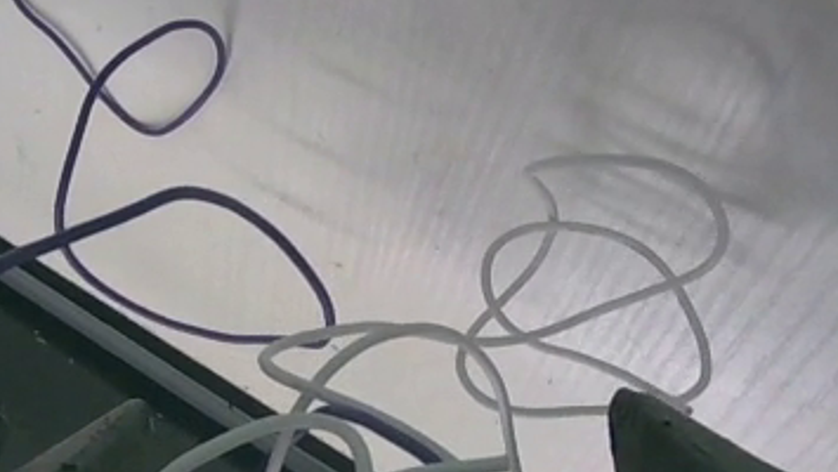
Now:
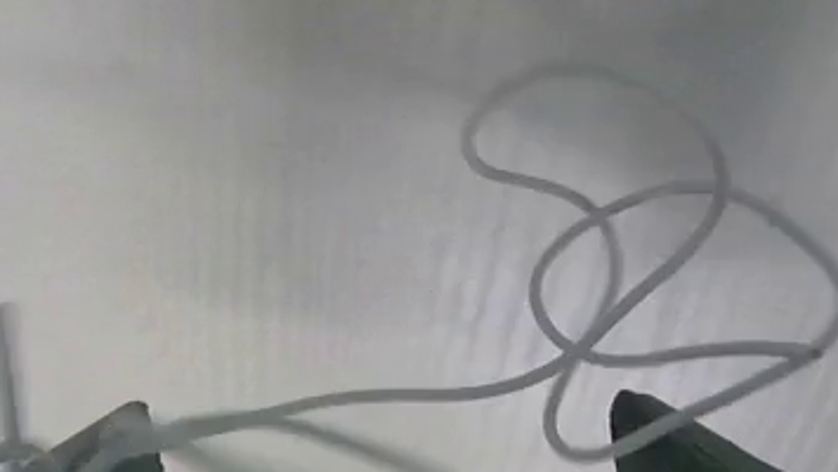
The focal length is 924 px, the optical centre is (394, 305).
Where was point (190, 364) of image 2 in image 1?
[456, 236]
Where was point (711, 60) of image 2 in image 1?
out of view
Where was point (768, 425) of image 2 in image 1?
out of view
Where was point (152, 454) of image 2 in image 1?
on the gripper
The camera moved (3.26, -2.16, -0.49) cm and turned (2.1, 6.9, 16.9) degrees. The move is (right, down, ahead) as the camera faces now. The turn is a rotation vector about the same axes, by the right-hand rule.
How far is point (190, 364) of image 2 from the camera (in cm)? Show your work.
Same point in image 1: (456, 236)
Lens distortion: small
With the camera's turn undone = (456, 236) rotated by (-2.1, -6.9, -16.9) degrees = (328, 271)
Shift in x = 328 - 190 = 138 px
Pixels from centre = 328 - 394 = -66 px
Depth = (focal length * move right - pixels from centre * move ahead) / shift = (924 * 3.26 - (-66) * (-0.49)) / 138 = (3012.24 - 32.34) / 138 = 2979.9 / 138 = 21.6 cm
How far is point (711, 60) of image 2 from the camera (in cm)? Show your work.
Same point in image 1: out of view, so can't triangulate
Depth: about 14.1 cm
